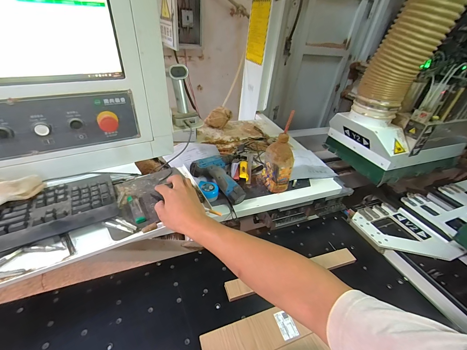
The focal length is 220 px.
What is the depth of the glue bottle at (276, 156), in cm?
72.0
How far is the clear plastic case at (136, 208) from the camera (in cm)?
51.8
